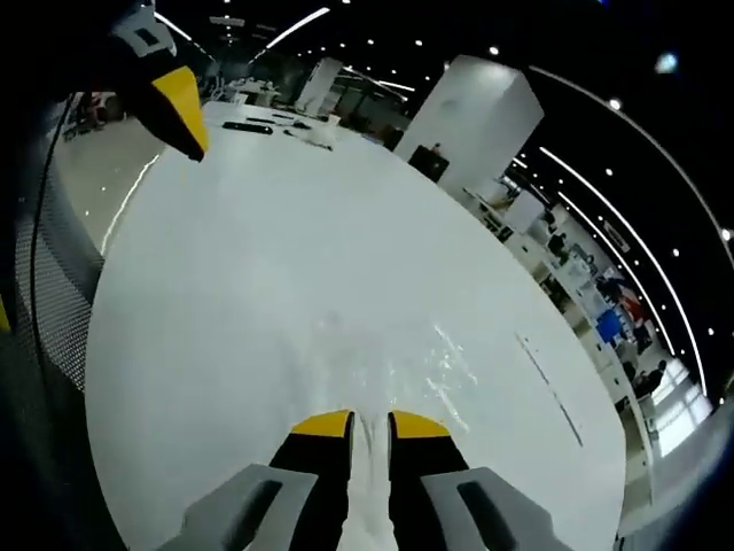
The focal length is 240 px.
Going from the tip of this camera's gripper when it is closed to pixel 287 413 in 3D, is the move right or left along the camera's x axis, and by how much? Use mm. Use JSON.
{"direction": "left", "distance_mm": 68}

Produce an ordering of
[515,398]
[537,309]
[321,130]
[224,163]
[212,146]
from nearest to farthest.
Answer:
[515,398] < [224,163] < [212,146] < [537,309] < [321,130]

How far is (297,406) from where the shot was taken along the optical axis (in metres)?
0.155

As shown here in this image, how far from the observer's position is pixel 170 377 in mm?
118

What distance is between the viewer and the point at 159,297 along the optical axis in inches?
5.80

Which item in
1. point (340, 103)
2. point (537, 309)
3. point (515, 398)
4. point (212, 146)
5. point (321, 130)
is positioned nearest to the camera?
point (515, 398)

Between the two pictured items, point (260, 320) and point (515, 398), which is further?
point (515, 398)

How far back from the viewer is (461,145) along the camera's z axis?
2033 mm

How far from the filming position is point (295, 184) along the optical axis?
399mm

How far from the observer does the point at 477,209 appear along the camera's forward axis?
7.669 ft

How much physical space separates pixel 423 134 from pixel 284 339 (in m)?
2.840

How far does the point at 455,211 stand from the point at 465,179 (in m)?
1.726

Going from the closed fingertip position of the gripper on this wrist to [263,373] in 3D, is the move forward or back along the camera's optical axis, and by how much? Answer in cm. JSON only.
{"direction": "forward", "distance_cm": 3.2}

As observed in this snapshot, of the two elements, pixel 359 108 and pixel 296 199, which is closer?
pixel 296 199

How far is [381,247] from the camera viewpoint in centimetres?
37.1

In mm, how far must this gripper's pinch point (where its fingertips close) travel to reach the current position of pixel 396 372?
94

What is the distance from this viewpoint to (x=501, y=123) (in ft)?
6.031

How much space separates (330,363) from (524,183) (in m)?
5.368

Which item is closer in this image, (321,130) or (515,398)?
(515,398)

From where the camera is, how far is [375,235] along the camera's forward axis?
0.392m

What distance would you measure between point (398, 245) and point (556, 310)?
818 millimetres

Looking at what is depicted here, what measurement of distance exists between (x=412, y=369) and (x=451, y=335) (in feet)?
0.317

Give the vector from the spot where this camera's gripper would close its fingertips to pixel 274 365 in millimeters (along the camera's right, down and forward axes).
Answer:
(-82, -1, 41)

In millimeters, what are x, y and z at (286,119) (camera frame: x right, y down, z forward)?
(-375, -796, 852)

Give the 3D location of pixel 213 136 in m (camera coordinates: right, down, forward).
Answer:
(-0.393, -0.402, 0.424)

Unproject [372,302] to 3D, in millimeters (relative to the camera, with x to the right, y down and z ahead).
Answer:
(4, 10, 271)

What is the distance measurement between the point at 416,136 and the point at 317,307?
2835 millimetres
